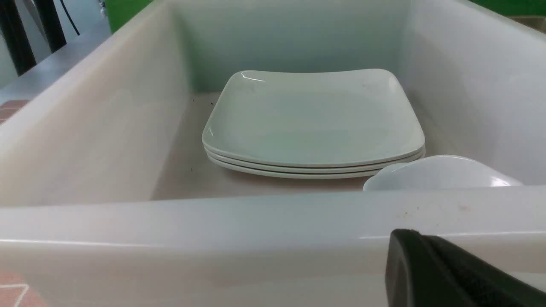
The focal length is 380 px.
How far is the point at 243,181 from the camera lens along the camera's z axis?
0.406 m

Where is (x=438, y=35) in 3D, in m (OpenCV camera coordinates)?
(0.199, -0.150, 0.470)

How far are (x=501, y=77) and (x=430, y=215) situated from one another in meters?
0.278

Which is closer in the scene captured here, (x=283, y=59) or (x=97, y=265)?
(x=97, y=265)

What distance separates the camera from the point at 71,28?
3.073 ft

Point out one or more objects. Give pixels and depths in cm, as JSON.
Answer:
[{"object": "white bin", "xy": [213, 222], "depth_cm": 14.8}]

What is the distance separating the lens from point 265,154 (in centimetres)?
39.9

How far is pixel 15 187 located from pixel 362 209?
0.186 meters

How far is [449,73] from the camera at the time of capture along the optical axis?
44.3cm

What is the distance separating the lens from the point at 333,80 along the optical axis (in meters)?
0.543

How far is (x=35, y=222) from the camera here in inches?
5.95

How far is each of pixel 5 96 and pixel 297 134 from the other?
1.651 ft

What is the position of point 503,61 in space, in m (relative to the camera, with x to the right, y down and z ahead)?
(0.209, -0.089, 0.354)

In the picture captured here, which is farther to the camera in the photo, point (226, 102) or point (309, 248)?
point (226, 102)

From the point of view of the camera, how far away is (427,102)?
19.56 inches

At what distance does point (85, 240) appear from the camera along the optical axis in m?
0.143

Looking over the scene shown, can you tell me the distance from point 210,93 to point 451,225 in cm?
51.6

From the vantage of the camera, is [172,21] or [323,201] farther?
[172,21]
